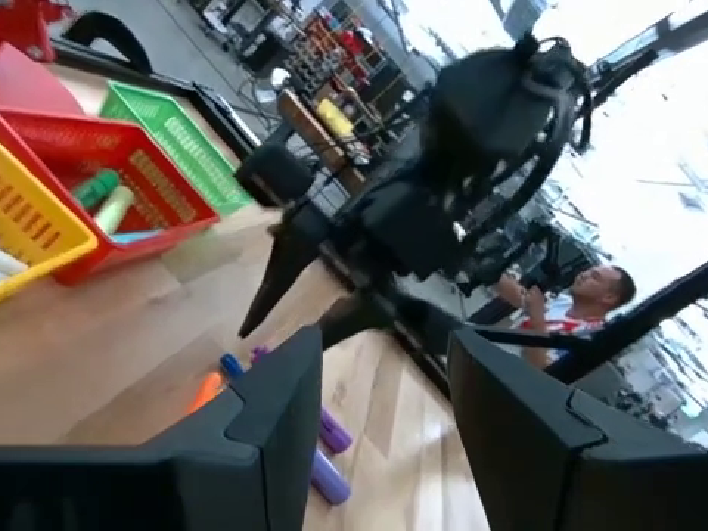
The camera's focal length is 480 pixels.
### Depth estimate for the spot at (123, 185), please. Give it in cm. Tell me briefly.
Depth: 42.0 cm.

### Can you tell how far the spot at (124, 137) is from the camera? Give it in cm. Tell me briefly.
Roughly 40.8 cm.

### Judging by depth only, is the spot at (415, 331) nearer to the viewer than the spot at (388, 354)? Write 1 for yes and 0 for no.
1

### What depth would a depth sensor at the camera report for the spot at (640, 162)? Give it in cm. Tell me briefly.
400.9 cm.

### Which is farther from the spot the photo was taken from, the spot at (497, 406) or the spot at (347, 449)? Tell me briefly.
The farther one is the spot at (347, 449).

